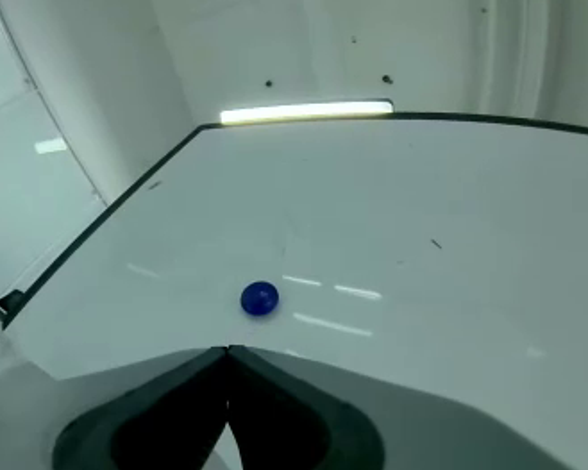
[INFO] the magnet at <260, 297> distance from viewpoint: 20.2 cm.
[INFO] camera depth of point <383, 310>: 19.3 cm.
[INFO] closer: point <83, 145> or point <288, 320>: Point <288, 320>.
